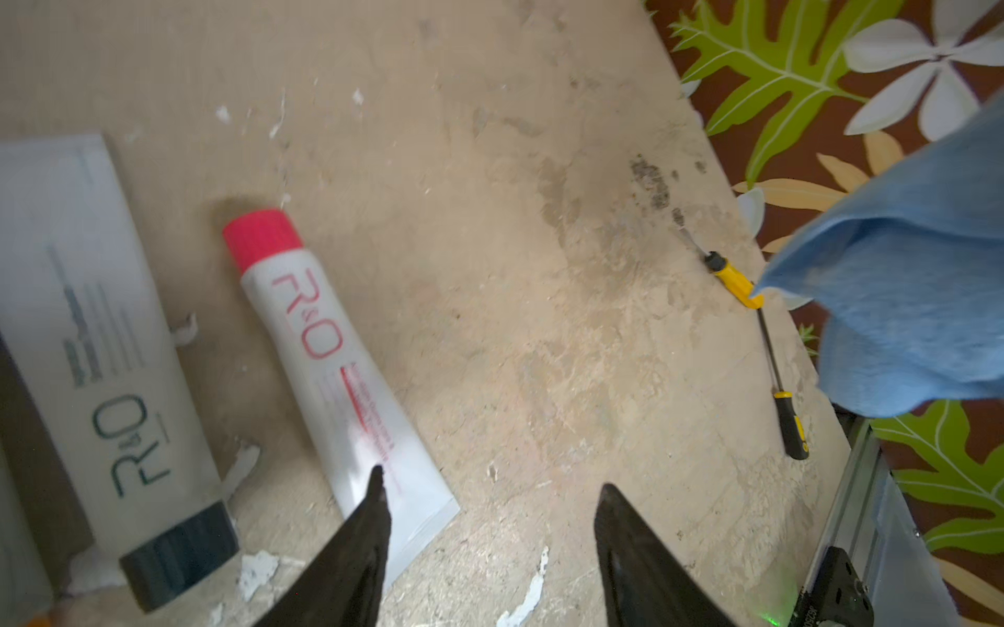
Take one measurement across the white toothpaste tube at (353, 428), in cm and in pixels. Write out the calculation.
True size ~ 16.3 cm
Opposite edges: (234, 220), (422, 548)
Size in the image = sqrt((422 - 234)**2 + (548 - 220)**2) = 378 px
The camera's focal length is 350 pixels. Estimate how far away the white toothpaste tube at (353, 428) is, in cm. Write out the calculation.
Distance = focal length * true size / size in the image = 350 * 16.3 / 378 = 15.1 cm
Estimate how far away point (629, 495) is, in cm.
24.4
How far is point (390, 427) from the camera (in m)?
0.168
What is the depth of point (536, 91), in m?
0.300
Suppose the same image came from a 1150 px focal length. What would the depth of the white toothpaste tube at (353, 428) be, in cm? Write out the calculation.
Distance = focal length * true size / size in the image = 1150 * 16.3 / 378 = 49.6 cm
